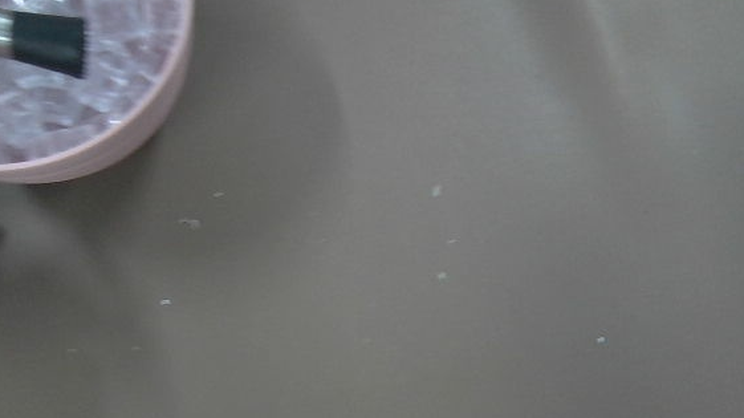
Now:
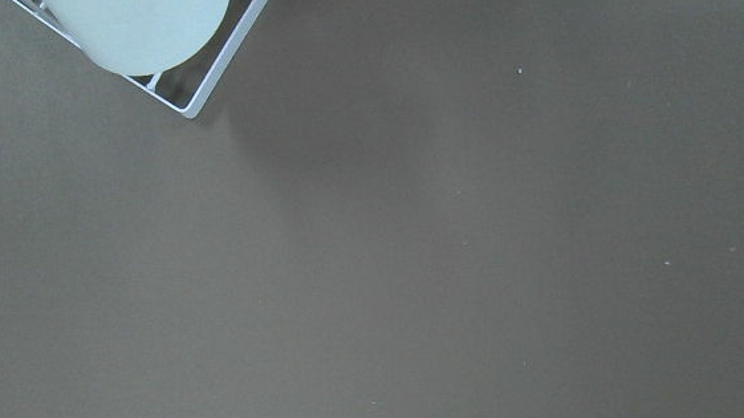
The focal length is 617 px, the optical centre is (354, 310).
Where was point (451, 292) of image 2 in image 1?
out of view
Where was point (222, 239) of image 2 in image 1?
out of view
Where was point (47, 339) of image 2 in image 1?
out of view
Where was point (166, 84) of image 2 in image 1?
out of view
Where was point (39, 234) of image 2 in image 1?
out of view
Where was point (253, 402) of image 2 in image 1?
out of view
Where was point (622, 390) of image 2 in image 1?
out of view
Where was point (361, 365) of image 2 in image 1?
out of view
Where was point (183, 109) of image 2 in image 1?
out of view
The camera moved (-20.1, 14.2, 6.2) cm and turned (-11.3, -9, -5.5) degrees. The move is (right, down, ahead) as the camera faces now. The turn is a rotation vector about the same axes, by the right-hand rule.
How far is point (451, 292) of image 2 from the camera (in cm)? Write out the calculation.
In image 1: out of view, so can't triangulate
Depth ≈ 34.8 cm
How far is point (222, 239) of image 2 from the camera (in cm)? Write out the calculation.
In image 1: out of view, so can't triangulate
Depth ≈ 35.6 cm
